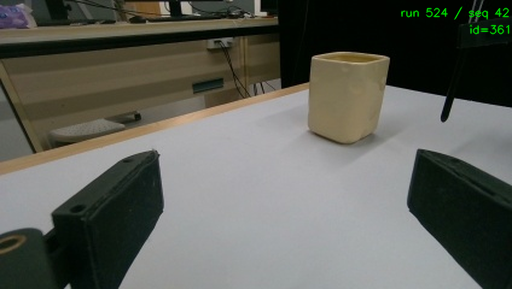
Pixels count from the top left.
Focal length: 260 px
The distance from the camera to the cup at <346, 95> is 32.3 cm.
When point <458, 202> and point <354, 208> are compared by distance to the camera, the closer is point <458, 202>.
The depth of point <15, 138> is 109.8 cm.
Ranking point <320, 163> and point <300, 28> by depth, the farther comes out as point <300, 28>.
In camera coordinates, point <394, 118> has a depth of 43.9 cm.
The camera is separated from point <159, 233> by 22.3 cm.
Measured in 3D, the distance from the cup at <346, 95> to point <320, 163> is 9.0 cm.
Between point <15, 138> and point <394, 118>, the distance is 141.4 cm.
